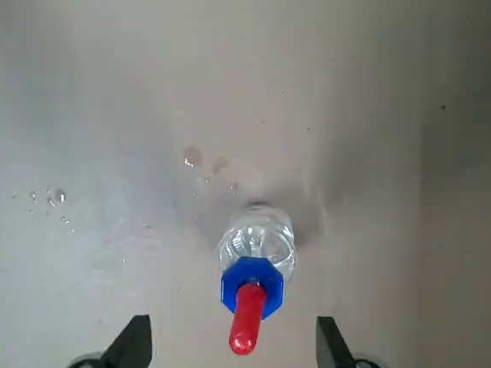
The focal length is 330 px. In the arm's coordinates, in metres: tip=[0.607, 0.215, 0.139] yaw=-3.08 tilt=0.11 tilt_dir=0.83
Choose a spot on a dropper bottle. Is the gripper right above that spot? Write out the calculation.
Dropper bottle: pixel (254, 266)
Going straight down, the gripper lands at: (235, 324)
Gap right in the image ≈ 0.006 m
Gap up in the image ≈ 0.017 m
Image right, in the arm's axes = (cos(yaw), sin(yaw)) = (cos(-3.08), sin(-3.08)) = (-0.998, -0.062)
Image up, in the arm's axes = (-sin(yaw), cos(yaw)) = (0.062, -0.998)
Move = gap right × image right + gap up × image up = 0.006 × (-0.998, -0.062) + 0.017 × (0.062, -0.998) = (-0.005, -0.017) m
Target = tip + move = (0.607, 0.215) + (-0.005, -0.017) = (0.602, 0.198) m
Length of the move = √((-0.005)² + (-0.017)²) = 0.018 m
Lined up (within 0.02 m)? 0.018 < 0.02, so yes
